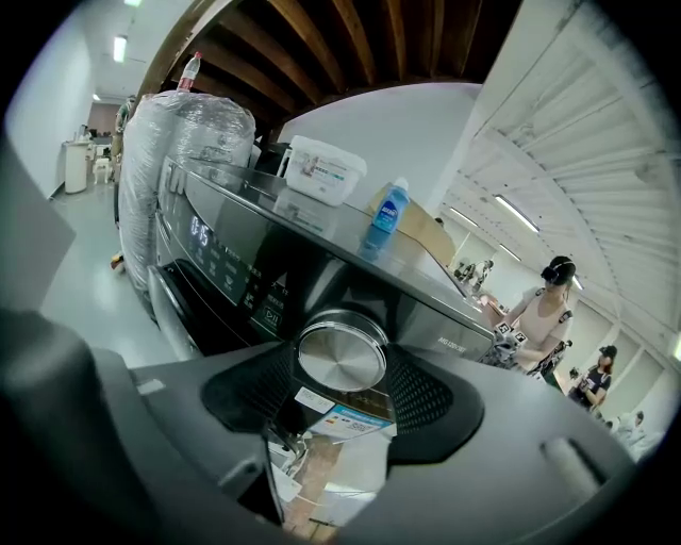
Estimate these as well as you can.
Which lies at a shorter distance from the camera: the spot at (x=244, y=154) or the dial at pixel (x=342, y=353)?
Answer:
Out of the spot at (x=244, y=154) and the dial at pixel (x=342, y=353), closest to the camera is the dial at pixel (x=342, y=353).
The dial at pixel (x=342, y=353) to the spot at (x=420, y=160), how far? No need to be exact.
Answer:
The direct distance between the dial at pixel (x=342, y=353) and the spot at (x=420, y=160) works out to 1635mm.
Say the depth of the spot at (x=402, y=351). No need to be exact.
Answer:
The z-distance from the camera to the spot at (x=402, y=351) is 76mm.
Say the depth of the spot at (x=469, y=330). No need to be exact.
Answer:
The spot at (x=469, y=330) sits 88mm from the camera.
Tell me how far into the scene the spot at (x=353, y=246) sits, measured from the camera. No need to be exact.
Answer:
The depth of the spot at (x=353, y=246) is 120mm.
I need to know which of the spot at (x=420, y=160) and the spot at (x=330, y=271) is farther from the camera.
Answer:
Of the spot at (x=420, y=160) and the spot at (x=330, y=271), the more remote from the camera is the spot at (x=420, y=160).
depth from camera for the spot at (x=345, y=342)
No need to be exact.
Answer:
The spot at (x=345, y=342) has a depth from the camera of 91mm.
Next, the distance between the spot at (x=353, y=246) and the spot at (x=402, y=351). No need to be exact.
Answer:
The spot at (x=402, y=351) lies at a distance from the spot at (x=353, y=246) of about 78mm.
